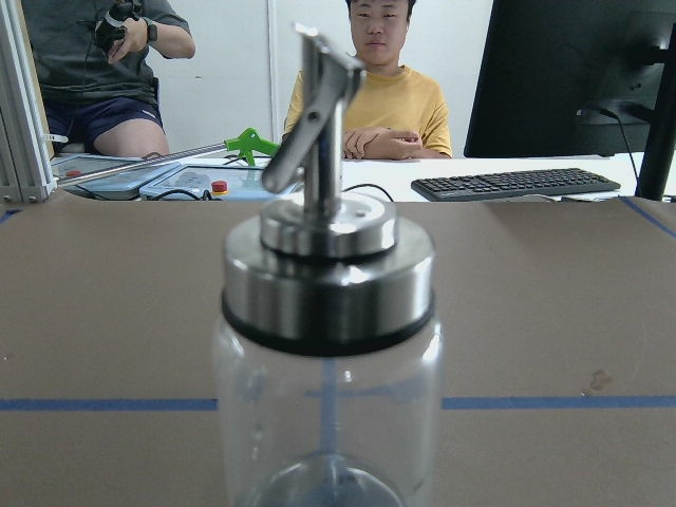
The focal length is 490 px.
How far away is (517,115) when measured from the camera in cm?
74.4

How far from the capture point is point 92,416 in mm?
293

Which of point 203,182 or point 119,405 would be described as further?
point 203,182

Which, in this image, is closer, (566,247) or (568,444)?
(568,444)

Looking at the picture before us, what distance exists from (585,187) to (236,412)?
1056mm

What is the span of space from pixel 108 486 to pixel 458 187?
90.1cm

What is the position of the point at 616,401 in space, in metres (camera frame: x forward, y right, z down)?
(0.311, 0.177, 0.096)

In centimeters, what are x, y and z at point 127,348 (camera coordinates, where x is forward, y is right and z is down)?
(35.7, -15.5, 7.0)

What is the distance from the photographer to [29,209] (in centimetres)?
61.6

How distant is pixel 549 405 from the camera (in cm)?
30.7

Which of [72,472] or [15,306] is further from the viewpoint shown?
[15,306]

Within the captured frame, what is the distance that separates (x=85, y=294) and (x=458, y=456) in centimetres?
33.9

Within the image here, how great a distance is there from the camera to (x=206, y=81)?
2351 millimetres

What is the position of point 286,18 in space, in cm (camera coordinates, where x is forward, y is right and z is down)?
(227.6, -24.5, -108.9)

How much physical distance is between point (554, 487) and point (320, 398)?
161mm

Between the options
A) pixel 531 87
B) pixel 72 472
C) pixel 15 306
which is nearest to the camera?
pixel 72 472

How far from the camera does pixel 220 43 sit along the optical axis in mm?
2292

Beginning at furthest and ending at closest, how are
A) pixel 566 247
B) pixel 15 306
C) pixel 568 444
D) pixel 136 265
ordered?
1. pixel 566 247
2. pixel 136 265
3. pixel 15 306
4. pixel 568 444

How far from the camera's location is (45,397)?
0.31 metres

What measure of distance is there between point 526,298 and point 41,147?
0.60 meters

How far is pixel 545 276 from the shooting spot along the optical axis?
471 mm

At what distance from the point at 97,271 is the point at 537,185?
2.898 ft

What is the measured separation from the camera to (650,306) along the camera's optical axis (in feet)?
1.38
